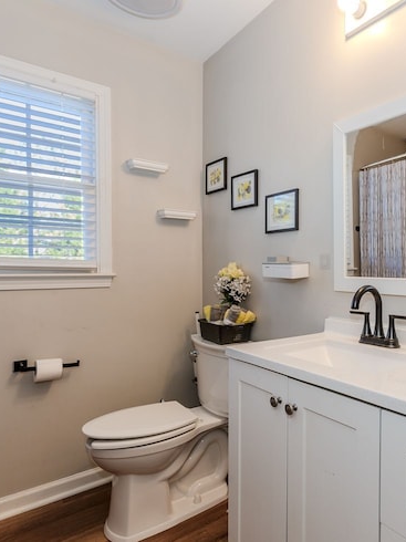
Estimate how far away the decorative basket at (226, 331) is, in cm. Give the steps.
Endpoints: (200, 331), (251, 334)
Actual span: about 27.1 cm
Span in pixels = sqrt((251 - 200)^2 + (334 - 331)^2) = 51 px
Focal length: about 370 px
Depth = focal length * actual span / span in pixels = 370 * 27.1 / 51 = 196.6 cm
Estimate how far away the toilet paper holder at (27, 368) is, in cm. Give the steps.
Endpoints: (12, 366), (80, 362)
Actual span: about 33.2 cm
Span in pixels = sqrt((80 - 12)^2 + (366 - 362)^2) = 68 px
Depth = focal length * actual span / span in pixels = 370 * 33.2 / 68 = 180.6 cm
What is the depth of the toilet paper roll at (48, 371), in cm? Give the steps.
Endpoints: (35, 370), (63, 370)
Actual span: about 13.9 cm
Span in pixels = 63 - 35 = 28 px
Depth = focal length * actual span / span in pixels = 370 * 13.9 / 28 = 183.7 cm
